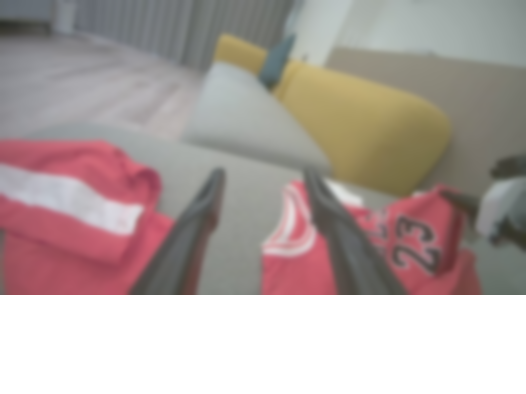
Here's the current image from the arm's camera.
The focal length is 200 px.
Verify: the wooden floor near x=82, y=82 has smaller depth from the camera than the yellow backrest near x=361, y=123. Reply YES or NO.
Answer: NO
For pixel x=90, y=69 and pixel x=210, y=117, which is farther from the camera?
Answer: pixel x=90, y=69
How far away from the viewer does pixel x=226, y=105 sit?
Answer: 84.3 cm
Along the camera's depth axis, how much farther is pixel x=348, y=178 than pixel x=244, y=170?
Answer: 34.2 cm
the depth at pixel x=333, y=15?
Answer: 186.0 cm
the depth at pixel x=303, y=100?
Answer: 128.0 cm
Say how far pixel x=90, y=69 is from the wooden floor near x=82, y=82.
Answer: 41.5 cm
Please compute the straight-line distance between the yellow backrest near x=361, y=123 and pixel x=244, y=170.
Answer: 55.6 cm
